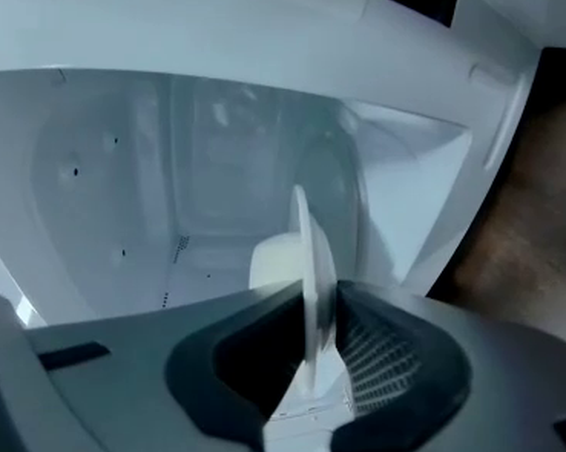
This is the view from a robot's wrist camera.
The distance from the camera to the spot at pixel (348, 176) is 0.150m.
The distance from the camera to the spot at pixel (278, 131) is 0.317m.
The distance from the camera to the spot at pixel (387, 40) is 0.038m.
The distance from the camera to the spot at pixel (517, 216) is 0.076m.
